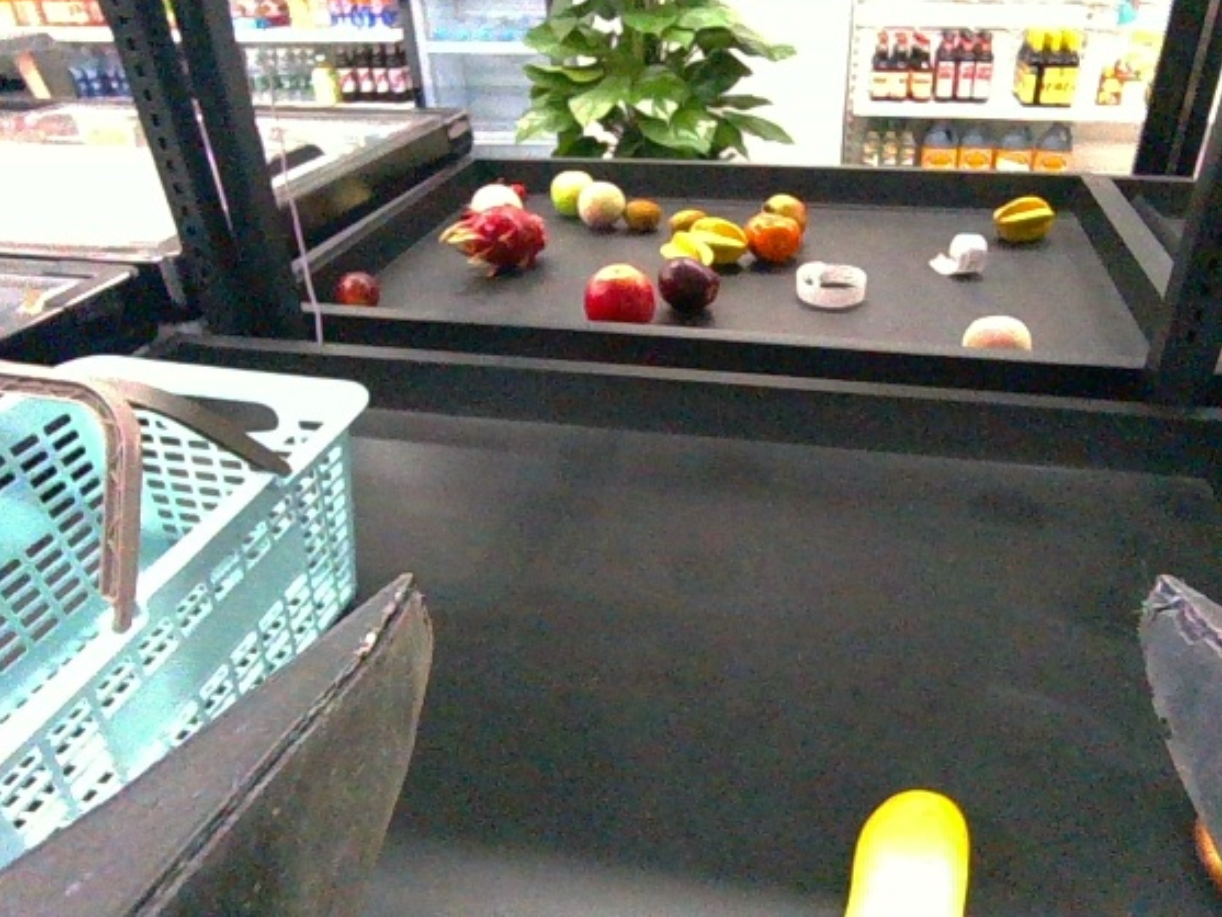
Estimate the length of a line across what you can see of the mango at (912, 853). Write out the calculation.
Actual span ≈ 6.6 cm
Edges: (854, 853), (970, 853)
Apparent span = 970 − 854 = 116 px
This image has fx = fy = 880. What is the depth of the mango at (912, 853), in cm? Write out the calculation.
Distance = focal length × actual span ÷ apparent span = 880 × 6.6 ÷ 116 = 50.1 cm
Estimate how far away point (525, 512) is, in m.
0.828
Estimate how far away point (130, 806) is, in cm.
6.7
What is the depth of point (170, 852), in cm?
6.1
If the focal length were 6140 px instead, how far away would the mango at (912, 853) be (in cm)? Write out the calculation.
Distance = focal length × actual span ÷ apparent span = 6140 × 6.6 ÷ 116 = 349.3 cm
